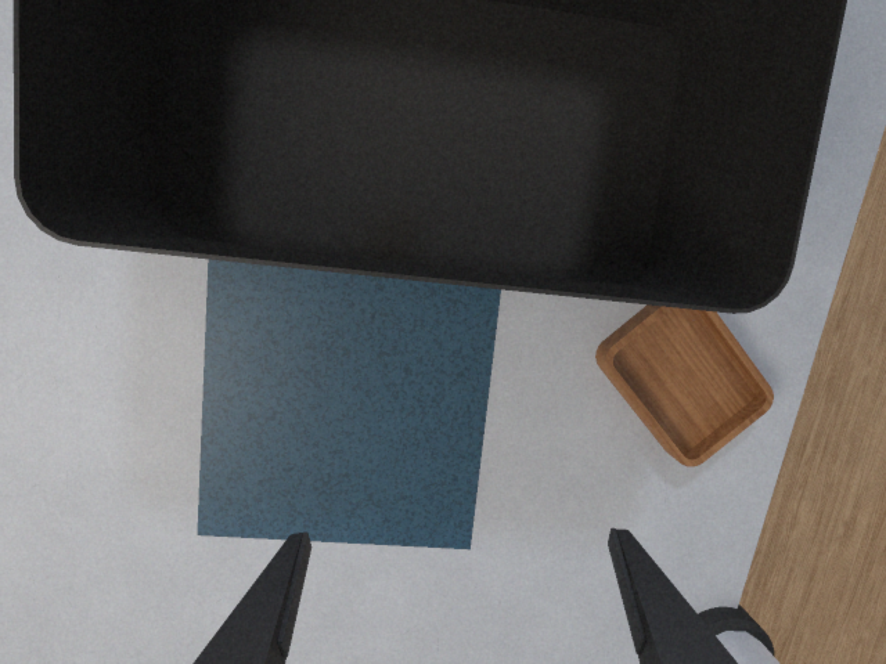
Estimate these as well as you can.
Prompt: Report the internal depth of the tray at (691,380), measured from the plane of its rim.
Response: About 0.6 in

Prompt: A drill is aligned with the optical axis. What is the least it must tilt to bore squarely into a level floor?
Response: About 10 deg

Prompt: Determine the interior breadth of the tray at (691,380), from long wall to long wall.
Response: About 3.4 in

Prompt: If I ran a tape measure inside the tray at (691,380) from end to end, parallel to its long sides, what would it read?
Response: About 4.7 in

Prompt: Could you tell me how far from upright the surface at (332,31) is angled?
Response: About 90 deg

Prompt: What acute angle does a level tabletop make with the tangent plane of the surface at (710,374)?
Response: About 0 deg

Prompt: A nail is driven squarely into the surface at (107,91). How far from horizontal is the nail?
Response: About 0 deg

